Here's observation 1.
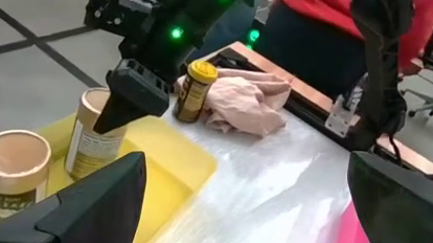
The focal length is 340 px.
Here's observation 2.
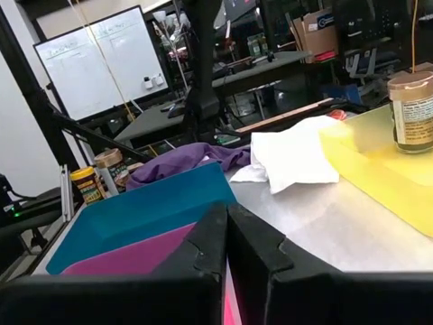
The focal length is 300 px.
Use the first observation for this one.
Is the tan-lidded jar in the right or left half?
Left.
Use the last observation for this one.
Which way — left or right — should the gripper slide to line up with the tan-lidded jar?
Right.
